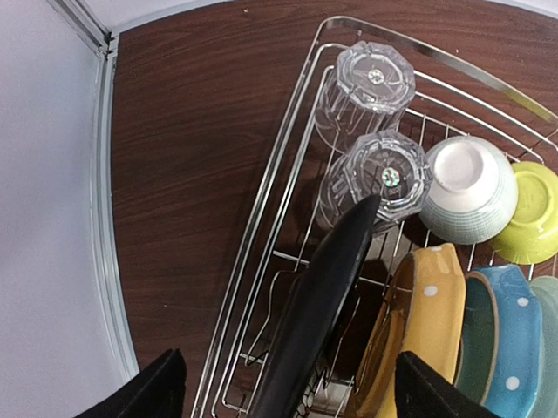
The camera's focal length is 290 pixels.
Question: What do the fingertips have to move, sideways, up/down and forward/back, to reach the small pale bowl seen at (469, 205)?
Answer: Right: 0.15 meters, up: 0.01 meters and forward: 0.14 meters

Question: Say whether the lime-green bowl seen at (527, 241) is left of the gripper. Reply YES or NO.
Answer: NO

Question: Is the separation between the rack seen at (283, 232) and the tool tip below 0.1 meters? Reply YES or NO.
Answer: NO

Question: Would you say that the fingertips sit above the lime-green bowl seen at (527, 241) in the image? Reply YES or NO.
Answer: NO

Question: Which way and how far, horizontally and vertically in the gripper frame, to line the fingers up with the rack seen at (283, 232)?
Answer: Left: 0.01 meters and down: 0.05 meters

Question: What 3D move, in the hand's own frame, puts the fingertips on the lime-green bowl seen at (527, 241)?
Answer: Right: 0.23 meters, down: 0.02 meters and forward: 0.13 meters

